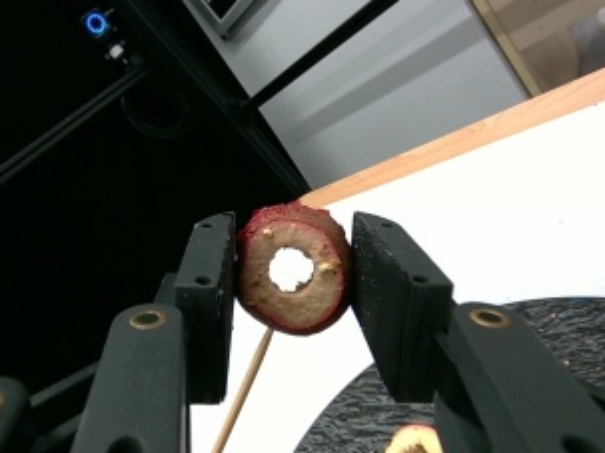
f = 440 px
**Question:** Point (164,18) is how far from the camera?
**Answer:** approximately 1294 mm

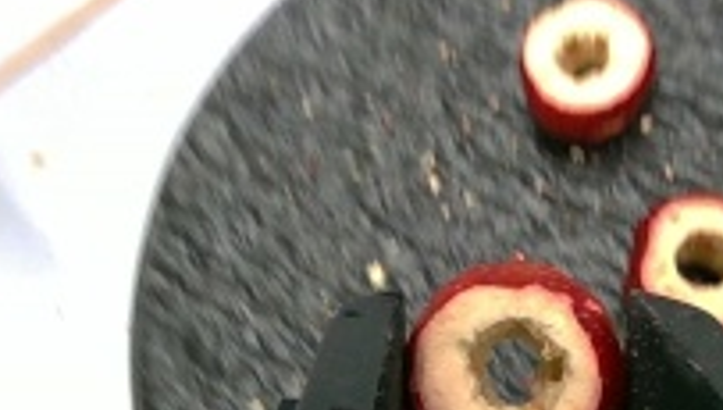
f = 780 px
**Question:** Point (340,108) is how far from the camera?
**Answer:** approximately 193 mm

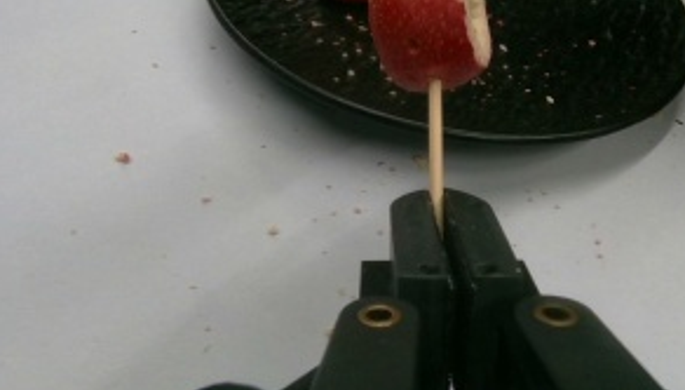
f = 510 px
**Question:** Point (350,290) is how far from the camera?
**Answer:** approximately 145 mm

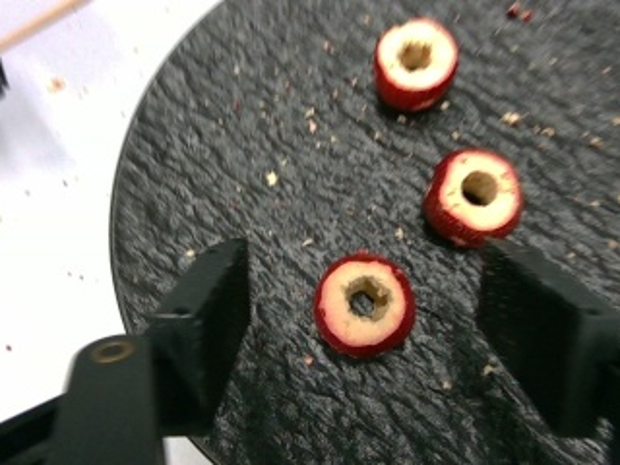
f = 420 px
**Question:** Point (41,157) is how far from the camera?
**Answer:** approximately 186 mm

